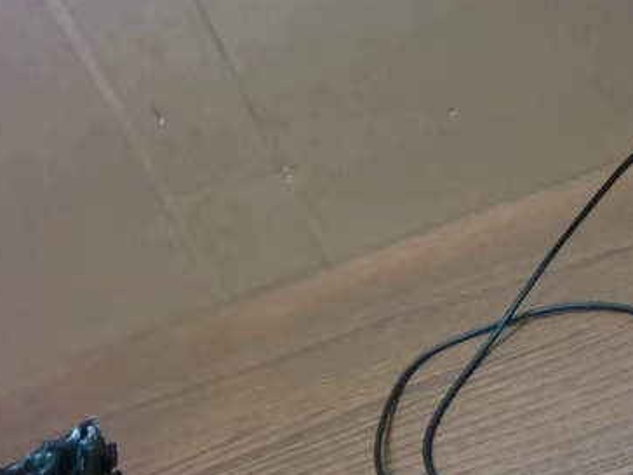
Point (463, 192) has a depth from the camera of 61.2 cm.
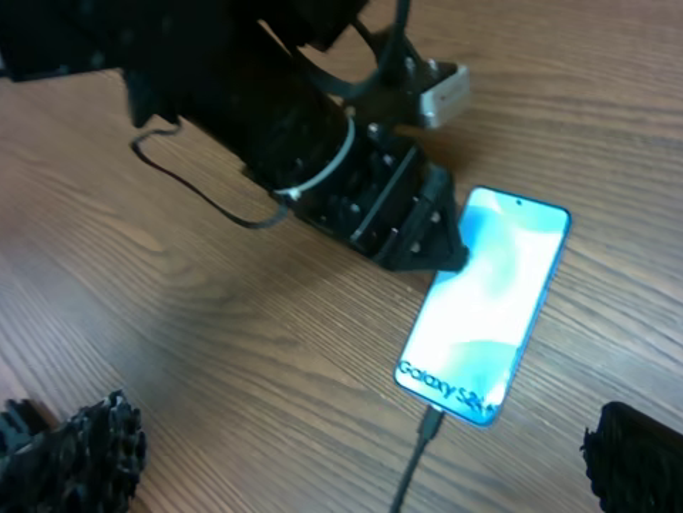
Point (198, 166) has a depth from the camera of 48.4 cm.
